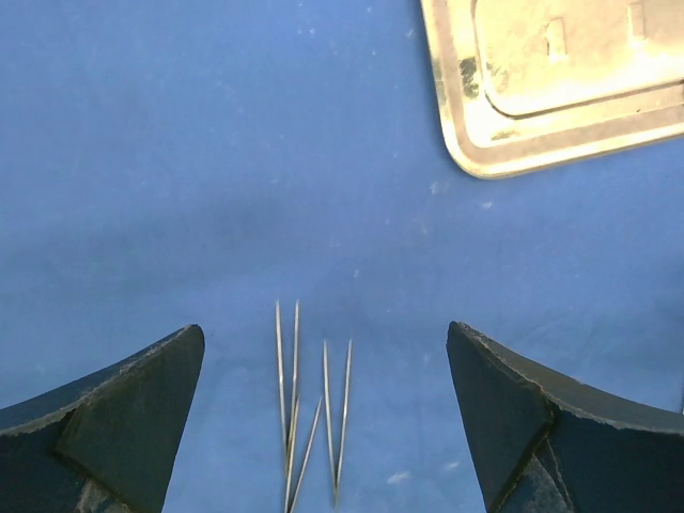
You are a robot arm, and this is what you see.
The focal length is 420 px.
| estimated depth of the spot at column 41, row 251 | 24.4 centimeters |
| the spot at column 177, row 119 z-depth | 24.8 centimeters |
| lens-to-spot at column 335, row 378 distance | 28.6 centimeters |
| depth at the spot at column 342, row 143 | 26.5 centimeters |
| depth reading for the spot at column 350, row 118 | 26.4 centimeters |
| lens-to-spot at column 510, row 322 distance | 29.5 centimeters |
